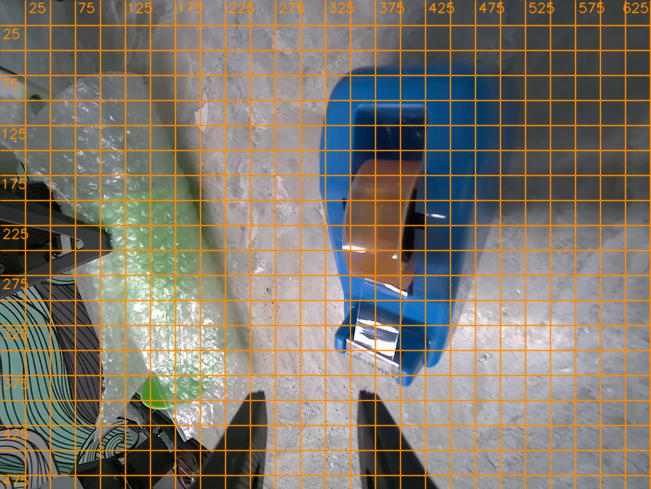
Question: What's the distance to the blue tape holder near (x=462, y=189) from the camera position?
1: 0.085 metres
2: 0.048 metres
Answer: 1

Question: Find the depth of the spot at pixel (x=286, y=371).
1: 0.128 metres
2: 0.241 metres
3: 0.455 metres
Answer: 2

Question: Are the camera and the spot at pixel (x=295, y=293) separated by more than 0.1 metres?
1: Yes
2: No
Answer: 1

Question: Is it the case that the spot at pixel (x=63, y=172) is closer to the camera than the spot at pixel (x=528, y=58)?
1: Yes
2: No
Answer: 2

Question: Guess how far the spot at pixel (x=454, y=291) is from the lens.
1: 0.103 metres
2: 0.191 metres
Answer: 1

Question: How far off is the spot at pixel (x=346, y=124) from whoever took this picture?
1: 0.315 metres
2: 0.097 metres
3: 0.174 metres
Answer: 2

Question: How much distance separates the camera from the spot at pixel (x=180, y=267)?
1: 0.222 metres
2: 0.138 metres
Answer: 1

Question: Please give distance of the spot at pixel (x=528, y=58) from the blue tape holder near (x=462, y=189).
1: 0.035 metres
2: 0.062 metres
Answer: 2

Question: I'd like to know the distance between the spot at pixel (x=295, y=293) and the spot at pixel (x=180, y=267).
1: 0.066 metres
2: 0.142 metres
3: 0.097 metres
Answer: 3

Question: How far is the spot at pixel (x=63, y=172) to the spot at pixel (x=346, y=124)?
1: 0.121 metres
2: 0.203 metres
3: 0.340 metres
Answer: 2

